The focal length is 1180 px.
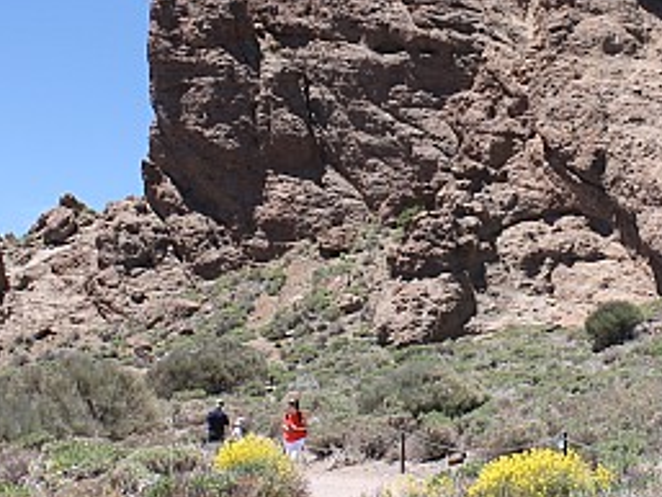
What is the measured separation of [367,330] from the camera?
29468 millimetres

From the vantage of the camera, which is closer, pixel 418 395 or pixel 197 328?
pixel 418 395

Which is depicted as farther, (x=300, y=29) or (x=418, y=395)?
(x=300, y=29)

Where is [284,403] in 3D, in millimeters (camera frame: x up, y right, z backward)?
(-3240, -941, -25211)

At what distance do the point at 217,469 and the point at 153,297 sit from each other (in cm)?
2156

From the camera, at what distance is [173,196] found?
35343 mm

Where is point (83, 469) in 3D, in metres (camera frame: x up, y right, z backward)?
(-2.69, -2.99, -14.93)

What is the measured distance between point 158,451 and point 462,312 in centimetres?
1453

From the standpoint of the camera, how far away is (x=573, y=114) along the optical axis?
3232cm

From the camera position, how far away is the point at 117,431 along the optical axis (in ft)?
78.3

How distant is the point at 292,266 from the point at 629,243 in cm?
937

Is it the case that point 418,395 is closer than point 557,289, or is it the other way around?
point 418,395

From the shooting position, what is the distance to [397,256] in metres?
29.7

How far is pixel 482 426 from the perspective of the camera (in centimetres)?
1890

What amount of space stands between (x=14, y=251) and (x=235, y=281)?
391 inches

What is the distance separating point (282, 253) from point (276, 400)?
8816 millimetres

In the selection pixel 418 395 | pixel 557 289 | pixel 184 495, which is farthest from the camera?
pixel 557 289

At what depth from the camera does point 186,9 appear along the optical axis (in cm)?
3500

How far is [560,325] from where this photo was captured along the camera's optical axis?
1121 inches

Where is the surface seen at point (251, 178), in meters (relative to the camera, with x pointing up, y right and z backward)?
(2.04, -2.29, -34.60)

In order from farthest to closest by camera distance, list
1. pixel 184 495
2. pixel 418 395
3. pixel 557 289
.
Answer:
pixel 557 289 > pixel 418 395 > pixel 184 495

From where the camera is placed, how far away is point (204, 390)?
91.1 feet

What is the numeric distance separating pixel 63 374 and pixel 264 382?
447cm
